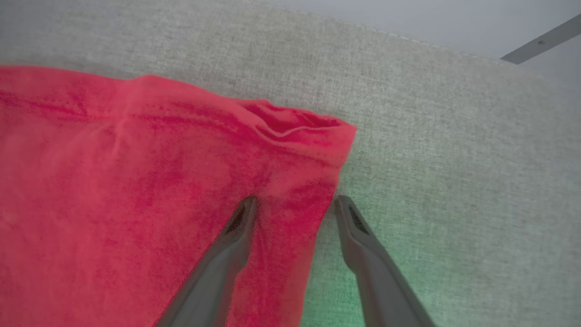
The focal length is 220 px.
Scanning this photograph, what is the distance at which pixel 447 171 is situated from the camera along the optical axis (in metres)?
0.132

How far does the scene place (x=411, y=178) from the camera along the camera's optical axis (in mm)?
128

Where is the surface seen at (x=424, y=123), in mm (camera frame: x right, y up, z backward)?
(78, 22, -128)

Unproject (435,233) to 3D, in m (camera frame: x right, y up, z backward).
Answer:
(0.084, -0.041, -0.127)

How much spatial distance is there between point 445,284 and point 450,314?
0.016 meters

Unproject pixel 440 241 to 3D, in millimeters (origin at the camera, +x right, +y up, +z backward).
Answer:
(87, -45, -126)

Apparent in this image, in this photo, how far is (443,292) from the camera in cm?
12.3

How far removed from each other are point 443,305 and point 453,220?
48mm

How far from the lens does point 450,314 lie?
0.121m

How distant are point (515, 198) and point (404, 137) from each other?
0.259ft

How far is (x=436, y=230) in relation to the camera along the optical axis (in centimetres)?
12.7

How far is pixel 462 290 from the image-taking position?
0.407ft

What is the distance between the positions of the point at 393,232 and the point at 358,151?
48 mm

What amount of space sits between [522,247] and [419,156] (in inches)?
3.44

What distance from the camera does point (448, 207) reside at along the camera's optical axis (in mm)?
130

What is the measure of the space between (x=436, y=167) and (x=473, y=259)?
2.27 inches

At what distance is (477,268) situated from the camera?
0.127 metres

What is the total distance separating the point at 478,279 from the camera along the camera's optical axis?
0.126 m
